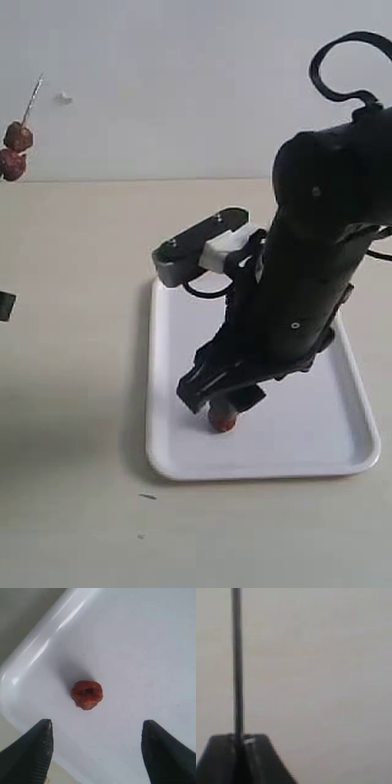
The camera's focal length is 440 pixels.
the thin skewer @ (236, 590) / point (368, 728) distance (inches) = 4.2
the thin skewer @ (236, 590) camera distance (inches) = 9.9
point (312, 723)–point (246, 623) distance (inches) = 2.7
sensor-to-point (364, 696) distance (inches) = 9.2
